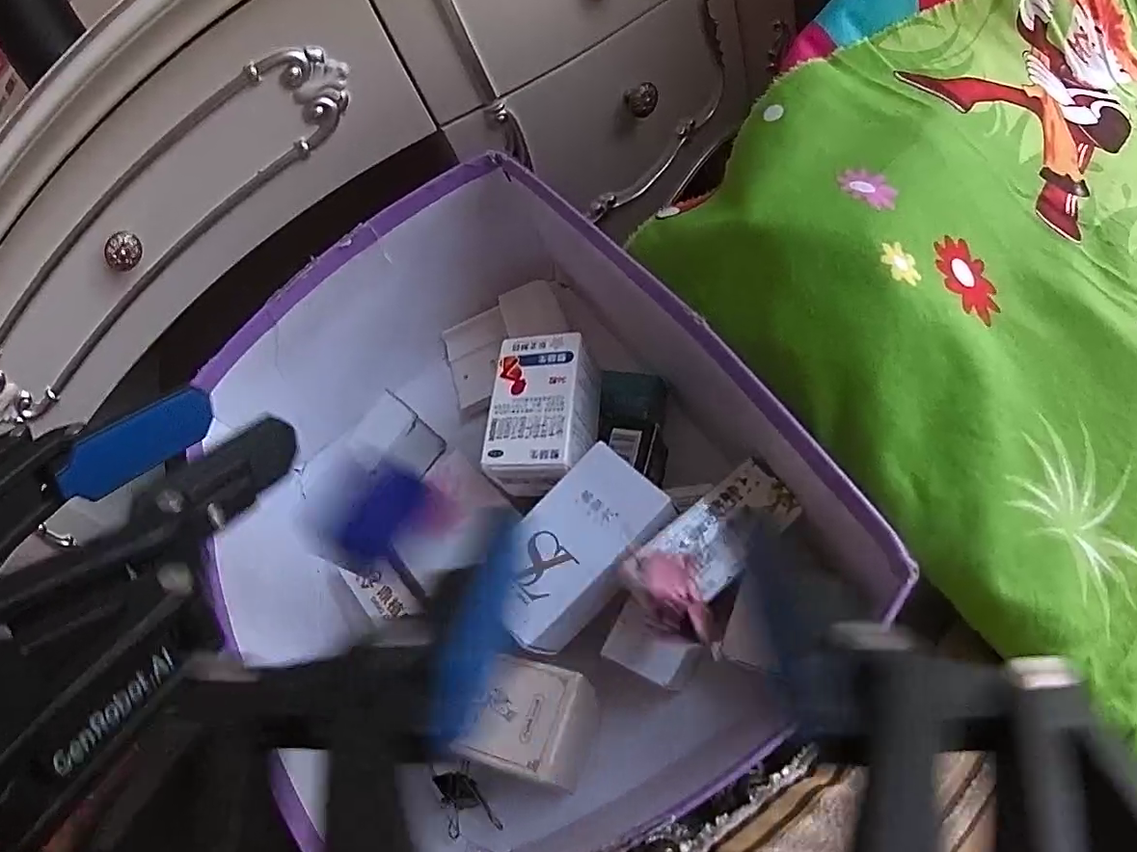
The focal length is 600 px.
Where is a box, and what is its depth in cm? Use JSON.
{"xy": [602, 508], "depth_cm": 23.1}
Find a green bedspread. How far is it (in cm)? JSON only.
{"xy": [1057, 252], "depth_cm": 20.3}
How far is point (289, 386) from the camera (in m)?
0.326
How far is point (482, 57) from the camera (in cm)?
33.4
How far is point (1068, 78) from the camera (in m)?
0.259
